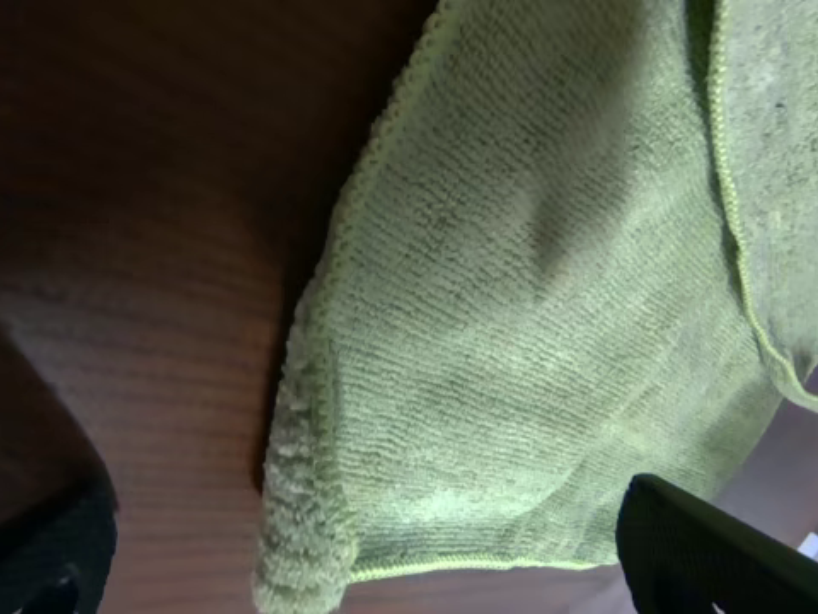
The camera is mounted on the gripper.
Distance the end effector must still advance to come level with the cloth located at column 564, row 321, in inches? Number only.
2.3

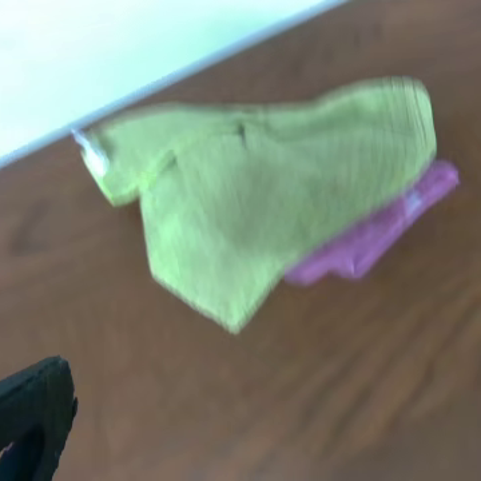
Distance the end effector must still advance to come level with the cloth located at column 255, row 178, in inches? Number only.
8.5

